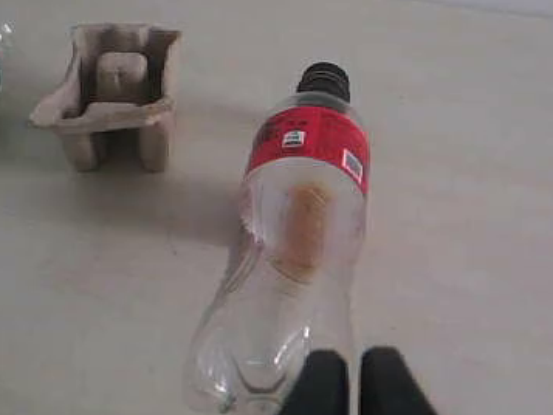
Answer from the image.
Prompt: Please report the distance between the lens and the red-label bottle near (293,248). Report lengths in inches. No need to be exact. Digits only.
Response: 14

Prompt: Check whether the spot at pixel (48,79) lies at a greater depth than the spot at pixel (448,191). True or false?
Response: True

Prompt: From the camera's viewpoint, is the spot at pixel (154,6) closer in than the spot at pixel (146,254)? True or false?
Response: False

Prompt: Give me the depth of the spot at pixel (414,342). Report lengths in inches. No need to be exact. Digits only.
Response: 13

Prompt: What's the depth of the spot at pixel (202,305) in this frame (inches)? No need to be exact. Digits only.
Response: 14

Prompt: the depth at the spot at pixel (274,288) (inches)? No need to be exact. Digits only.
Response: 14

